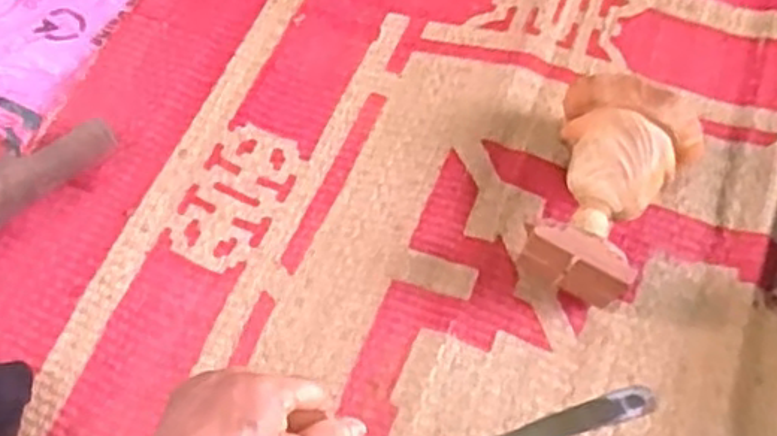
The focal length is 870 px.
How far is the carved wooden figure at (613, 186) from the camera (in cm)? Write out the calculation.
Edges: (651, 82), (573, 298)
Actual span: about 18.8 cm
Apparent span = sqrt((651 - 573)^2 + (298 - 82)^2) = 230 px
Depth = focal length * actual span / apparent span = 870 * 18.8 / 230 = 71.1 cm
